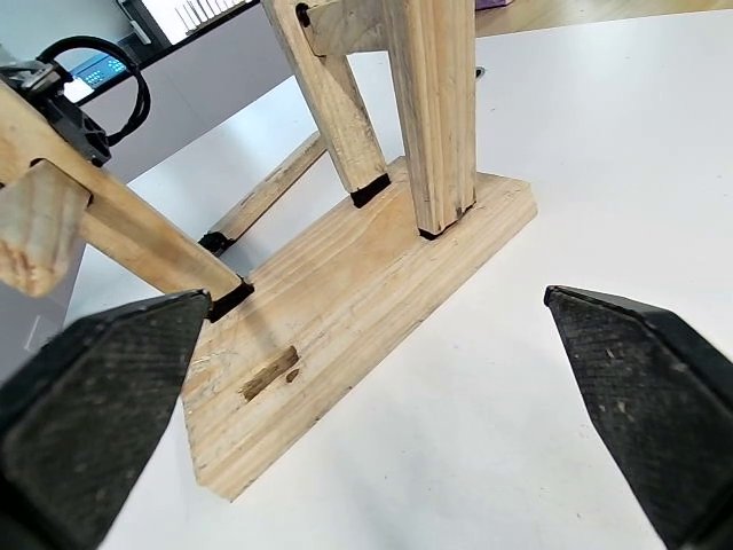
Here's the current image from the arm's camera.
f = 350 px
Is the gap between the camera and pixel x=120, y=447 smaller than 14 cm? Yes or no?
yes
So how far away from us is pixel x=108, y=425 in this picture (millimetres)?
around 61 mm
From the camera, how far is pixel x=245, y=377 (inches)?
around 7.9 in
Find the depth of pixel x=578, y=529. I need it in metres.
around 0.115 m
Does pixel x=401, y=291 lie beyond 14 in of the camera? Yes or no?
no
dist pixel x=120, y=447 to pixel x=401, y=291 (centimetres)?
around 14.7 cm
